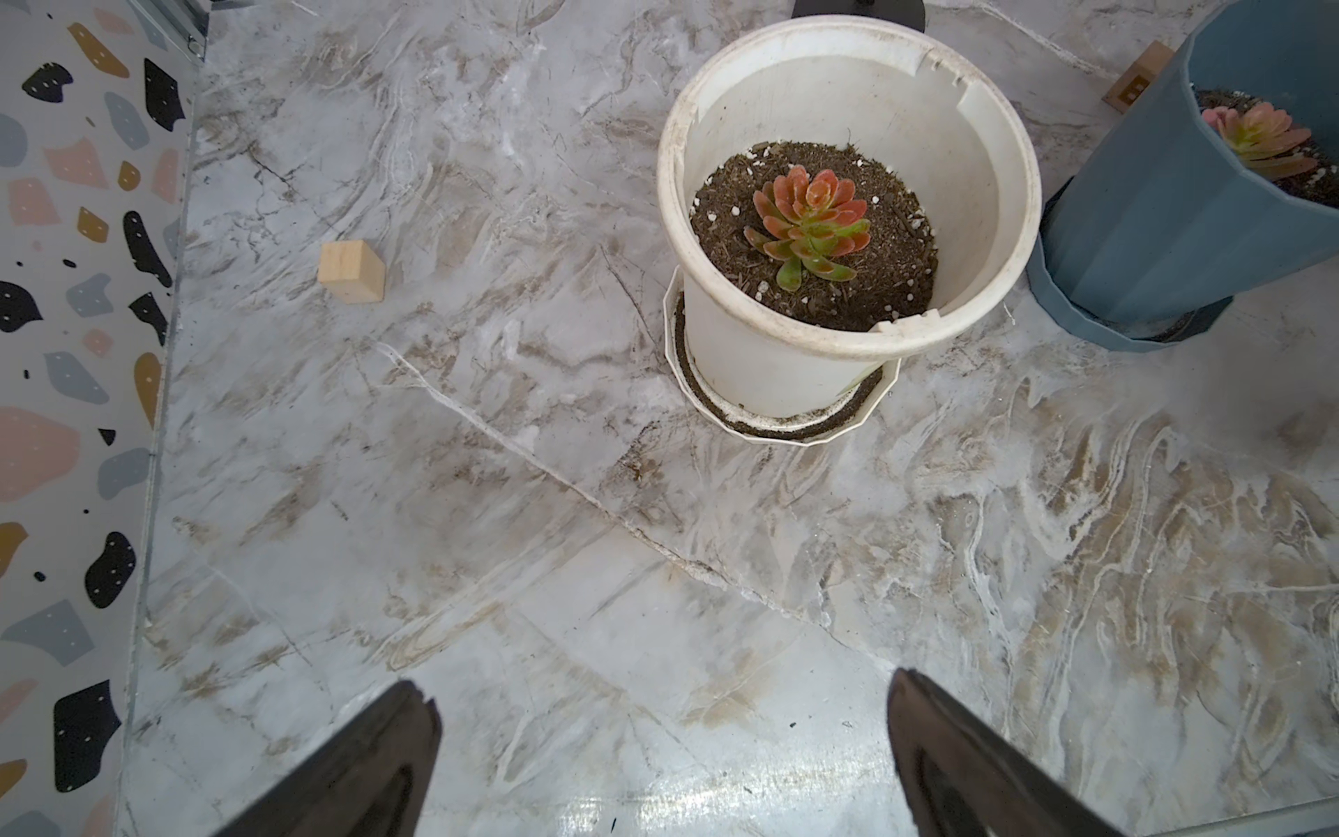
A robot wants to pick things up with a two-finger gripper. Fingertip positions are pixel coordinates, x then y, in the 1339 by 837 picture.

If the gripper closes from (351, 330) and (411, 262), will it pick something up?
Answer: No

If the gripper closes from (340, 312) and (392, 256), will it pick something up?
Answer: Yes

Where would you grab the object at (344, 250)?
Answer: [[328, 312], [390, 247]]

